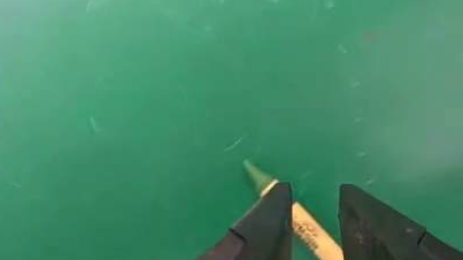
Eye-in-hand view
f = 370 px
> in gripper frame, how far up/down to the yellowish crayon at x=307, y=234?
down: 2.6 centimeters
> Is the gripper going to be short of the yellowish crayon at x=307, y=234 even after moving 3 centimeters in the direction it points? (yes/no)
no
